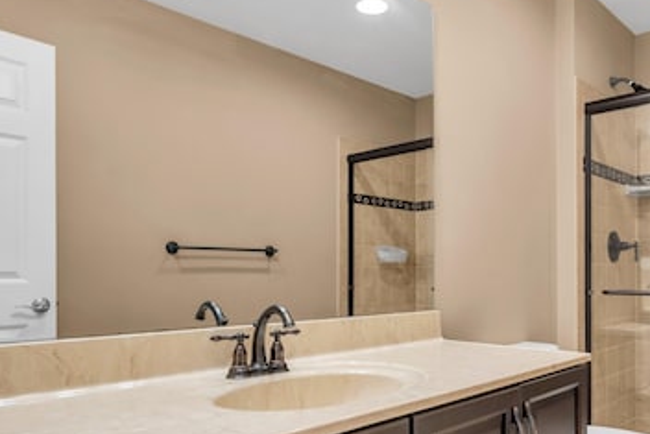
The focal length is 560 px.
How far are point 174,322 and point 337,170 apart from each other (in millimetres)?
662

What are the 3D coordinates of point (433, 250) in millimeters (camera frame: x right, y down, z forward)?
(393, 122, 1989)

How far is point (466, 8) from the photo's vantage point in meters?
2.24

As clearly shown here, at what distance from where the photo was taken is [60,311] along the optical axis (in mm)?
1198

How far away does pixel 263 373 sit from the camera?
1.35 m

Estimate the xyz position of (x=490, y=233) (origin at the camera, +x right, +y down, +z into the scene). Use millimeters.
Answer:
(685, 70, 2253)

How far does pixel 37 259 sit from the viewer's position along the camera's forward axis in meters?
1.18

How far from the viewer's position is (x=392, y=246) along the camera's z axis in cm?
187

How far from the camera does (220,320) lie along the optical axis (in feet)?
4.50

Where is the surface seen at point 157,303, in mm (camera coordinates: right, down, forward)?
(-373, 203, 1327)

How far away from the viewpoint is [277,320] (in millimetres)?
1547

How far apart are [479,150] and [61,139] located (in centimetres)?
151

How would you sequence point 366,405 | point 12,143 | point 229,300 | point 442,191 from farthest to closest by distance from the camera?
point 442,191 → point 229,300 → point 12,143 → point 366,405

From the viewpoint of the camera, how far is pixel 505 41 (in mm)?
2412

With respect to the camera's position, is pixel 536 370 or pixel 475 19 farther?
pixel 475 19

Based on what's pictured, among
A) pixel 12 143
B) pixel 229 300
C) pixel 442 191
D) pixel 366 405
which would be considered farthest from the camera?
pixel 442 191

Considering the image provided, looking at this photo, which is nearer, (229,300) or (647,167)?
(229,300)

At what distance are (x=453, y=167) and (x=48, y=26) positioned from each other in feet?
4.39

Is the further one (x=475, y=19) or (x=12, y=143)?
(x=475, y=19)

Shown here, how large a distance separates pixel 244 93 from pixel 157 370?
2.39 feet

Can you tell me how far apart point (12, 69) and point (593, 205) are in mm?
2430

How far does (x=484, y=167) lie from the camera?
2.25m

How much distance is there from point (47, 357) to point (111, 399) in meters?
0.16
